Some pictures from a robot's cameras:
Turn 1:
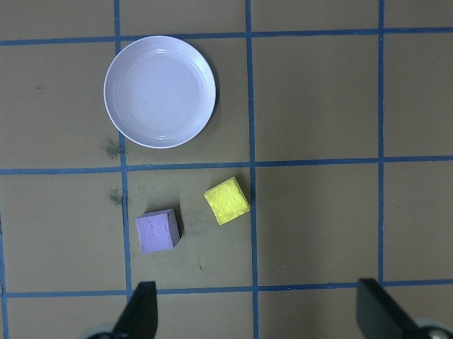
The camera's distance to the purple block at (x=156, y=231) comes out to 55.9 cm.
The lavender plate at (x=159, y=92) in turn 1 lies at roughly 60.4 cm from the camera.
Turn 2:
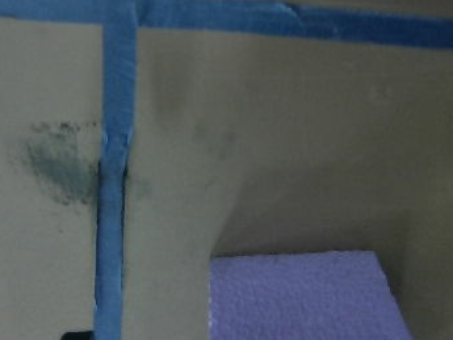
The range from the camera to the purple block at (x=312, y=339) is 17.7 cm.
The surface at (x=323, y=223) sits 21.3 cm from the camera.
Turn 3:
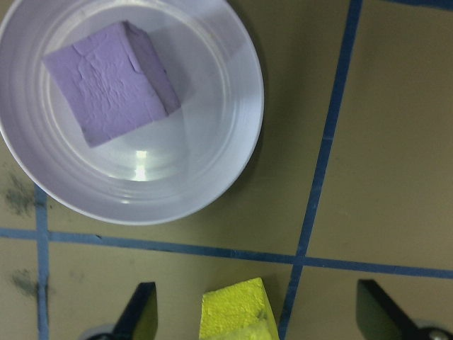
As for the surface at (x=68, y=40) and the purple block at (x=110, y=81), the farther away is the surface at (x=68, y=40).
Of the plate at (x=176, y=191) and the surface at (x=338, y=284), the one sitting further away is the surface at (x=338, y=284).
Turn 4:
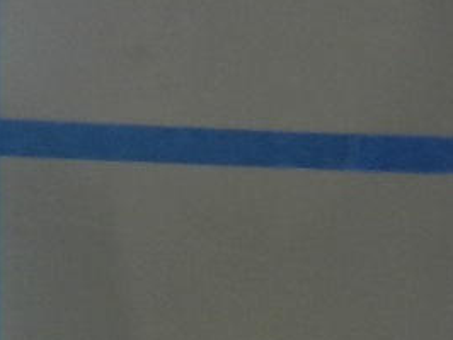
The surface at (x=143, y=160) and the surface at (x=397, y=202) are 7.0 cm apart.
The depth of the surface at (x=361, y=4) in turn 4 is 20.3 cm.
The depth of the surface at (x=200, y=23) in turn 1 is 60.2 cm.
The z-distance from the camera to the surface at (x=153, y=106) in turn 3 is 20.6 cm.
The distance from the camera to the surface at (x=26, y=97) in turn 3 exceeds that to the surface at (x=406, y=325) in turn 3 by 14.1 cm.
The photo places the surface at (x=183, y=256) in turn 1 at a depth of 62.3 cm.
